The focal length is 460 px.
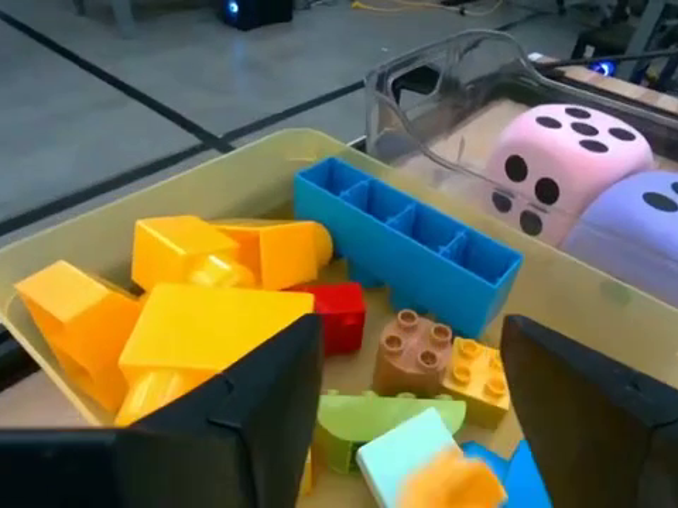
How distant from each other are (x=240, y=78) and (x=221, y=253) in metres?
2.638

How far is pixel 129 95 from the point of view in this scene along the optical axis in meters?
2.400

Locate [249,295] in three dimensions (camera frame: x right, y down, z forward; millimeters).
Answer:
(-36, 17, 187)

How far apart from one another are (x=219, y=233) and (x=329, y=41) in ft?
10.685

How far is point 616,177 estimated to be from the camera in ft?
0.780

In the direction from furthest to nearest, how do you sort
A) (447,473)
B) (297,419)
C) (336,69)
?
(336,69) → (447,473) → (297,419)

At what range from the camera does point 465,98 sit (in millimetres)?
445

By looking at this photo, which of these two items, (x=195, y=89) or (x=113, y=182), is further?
(x=195, y=89)

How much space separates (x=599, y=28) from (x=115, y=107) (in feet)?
7.684

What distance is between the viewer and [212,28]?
321.5cm

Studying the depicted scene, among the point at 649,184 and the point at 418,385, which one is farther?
the point at 649,184

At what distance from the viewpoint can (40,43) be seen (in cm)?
287.9

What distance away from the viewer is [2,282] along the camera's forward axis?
0.188 m

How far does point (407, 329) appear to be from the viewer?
8.13 inches

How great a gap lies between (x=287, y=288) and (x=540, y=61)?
49.1 cm

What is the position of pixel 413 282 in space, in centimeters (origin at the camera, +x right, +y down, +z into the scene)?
(3.8, 1.5, 23.3)

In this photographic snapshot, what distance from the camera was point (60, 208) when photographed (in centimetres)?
168.9
